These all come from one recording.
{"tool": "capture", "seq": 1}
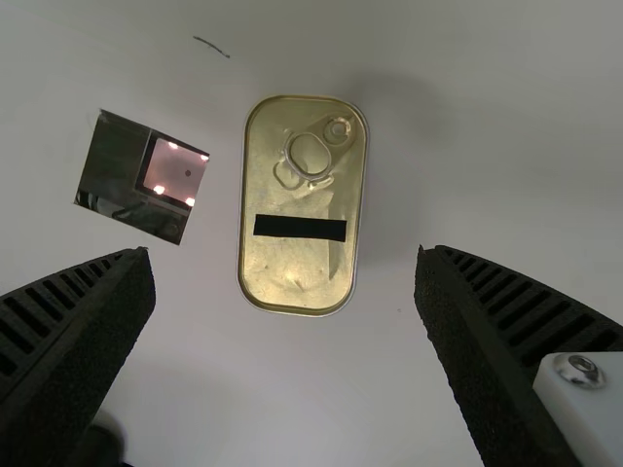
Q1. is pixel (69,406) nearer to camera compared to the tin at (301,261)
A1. Yes.

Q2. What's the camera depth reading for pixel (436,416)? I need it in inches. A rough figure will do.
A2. 9

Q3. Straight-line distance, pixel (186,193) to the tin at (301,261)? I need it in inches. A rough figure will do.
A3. 4

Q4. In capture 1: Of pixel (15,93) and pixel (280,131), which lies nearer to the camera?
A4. pixel (280,131)

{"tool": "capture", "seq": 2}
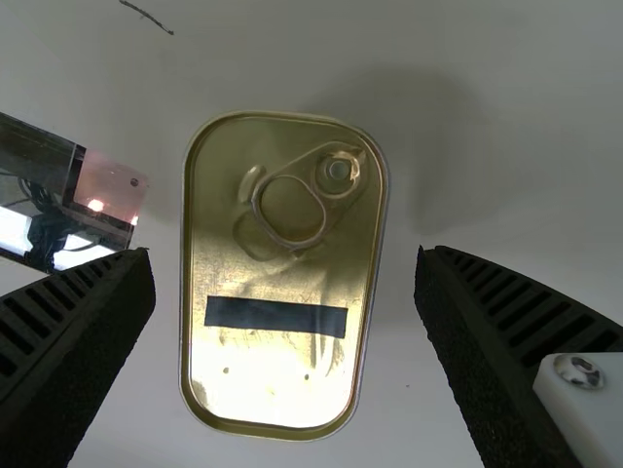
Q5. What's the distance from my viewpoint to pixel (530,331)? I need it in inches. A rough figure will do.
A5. 3

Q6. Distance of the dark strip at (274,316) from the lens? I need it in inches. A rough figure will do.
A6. 5

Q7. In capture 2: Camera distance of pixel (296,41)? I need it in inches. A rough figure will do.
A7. 6

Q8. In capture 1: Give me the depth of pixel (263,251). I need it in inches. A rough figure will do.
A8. 7

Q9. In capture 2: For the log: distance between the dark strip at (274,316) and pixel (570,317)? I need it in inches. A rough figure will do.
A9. 3

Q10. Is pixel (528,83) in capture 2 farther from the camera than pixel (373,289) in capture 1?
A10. No.

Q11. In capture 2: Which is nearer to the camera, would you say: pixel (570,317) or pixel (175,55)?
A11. pixel (570,317)

